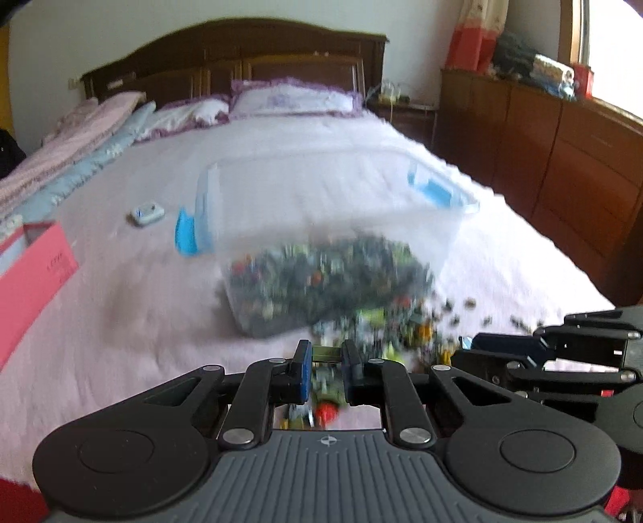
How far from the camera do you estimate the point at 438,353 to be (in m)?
0.284

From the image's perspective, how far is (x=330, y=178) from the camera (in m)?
0.396

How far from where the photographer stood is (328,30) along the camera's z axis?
1453 millimetres

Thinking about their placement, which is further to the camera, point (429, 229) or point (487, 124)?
point (487, 124)

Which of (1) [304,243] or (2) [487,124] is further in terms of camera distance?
(2) [487,124]

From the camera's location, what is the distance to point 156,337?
0.298 m

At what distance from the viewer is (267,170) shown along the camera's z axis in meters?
0.360

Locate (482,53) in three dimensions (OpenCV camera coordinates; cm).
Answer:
(100.6, -146.2, 137.7)

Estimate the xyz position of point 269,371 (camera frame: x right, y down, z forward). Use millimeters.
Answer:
(-20, 32, 97)

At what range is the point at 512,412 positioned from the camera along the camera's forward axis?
0.199ft

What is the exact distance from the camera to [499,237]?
0.489 metres

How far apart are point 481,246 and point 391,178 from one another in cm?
20.0

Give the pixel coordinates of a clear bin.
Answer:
[334,225]

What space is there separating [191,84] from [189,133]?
2.038ft

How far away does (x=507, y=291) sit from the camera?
1.241 feet

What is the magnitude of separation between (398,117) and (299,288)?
5.608 ft

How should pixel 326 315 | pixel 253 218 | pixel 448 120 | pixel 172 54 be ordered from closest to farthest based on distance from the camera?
pixel 326 315 < pixel 253 218 < pixel 172 54 < pixel 448 120

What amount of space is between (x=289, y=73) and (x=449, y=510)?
2.003m
